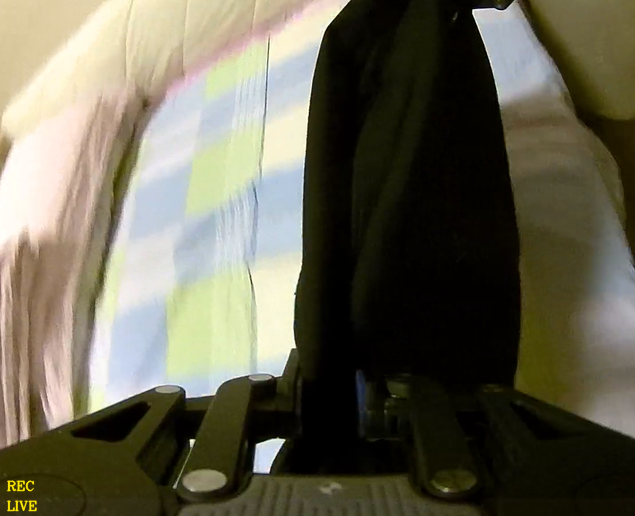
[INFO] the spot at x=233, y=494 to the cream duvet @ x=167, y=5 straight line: 1.037 metres
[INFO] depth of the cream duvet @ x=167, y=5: 0.820 metres
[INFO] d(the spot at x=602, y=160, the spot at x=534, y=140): 0.082 metres
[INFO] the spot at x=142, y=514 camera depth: 0.053 metres
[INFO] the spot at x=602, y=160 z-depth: 0.385 metres
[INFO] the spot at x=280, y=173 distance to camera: 0.654 metres
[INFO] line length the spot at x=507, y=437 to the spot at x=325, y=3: 0.925 metres
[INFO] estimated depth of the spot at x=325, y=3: 0.794 metres
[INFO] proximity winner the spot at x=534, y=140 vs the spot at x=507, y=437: The spot at x=507, y=437
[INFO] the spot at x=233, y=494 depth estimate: 0.061 metres
